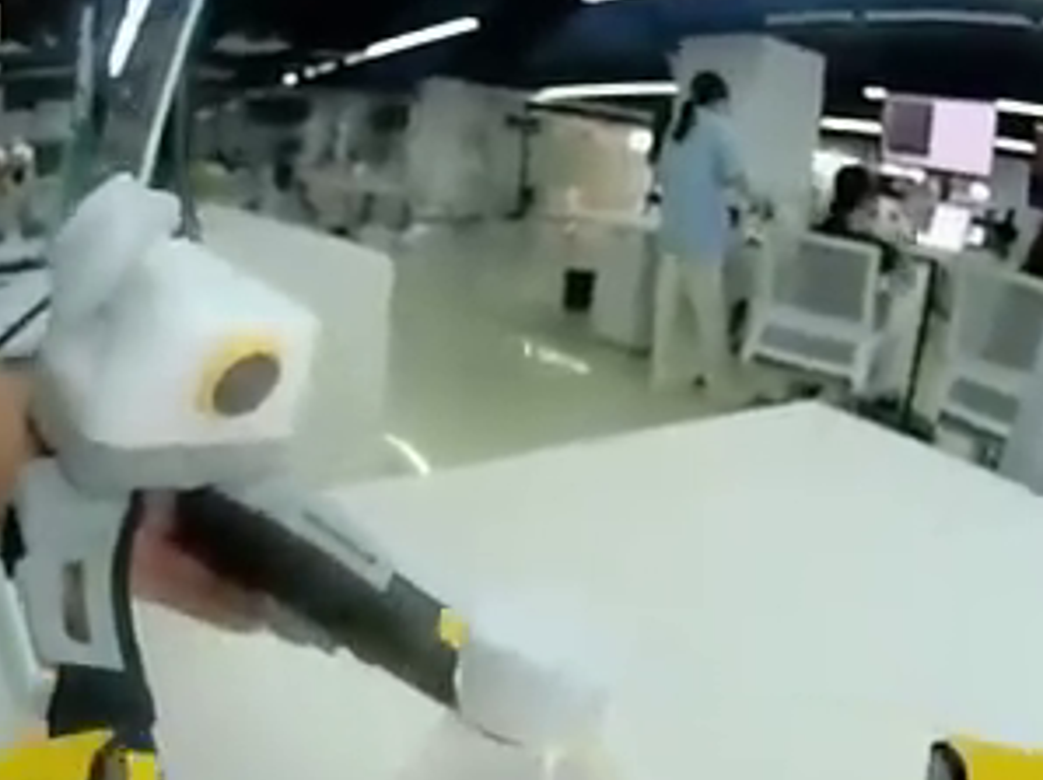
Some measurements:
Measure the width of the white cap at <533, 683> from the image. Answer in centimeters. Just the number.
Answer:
3.0
